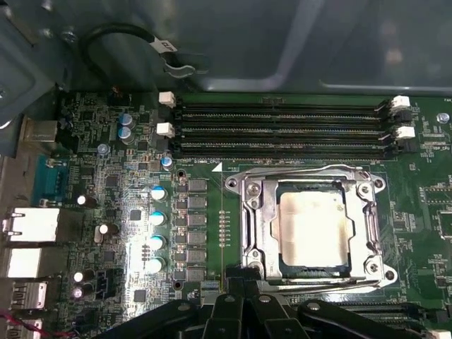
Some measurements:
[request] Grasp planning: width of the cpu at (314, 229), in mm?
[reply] That'd be about 42 mm.
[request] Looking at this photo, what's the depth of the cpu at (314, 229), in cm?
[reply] Roughly 16.6 cm from the viewpoint.
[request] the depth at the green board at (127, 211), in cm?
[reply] Roughly 17.2 cm from the viewpoint.
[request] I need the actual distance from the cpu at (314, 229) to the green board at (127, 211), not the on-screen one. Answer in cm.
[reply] 11.4 cm or so.
